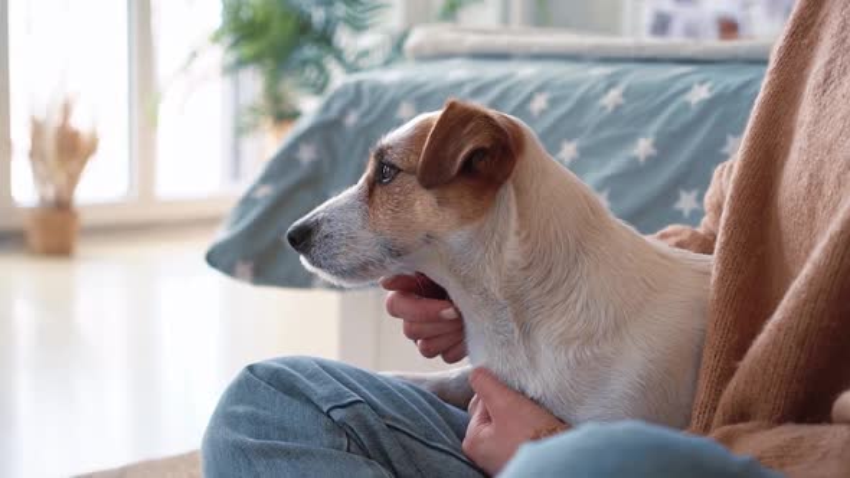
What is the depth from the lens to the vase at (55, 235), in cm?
364.6
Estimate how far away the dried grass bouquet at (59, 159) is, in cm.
365.6
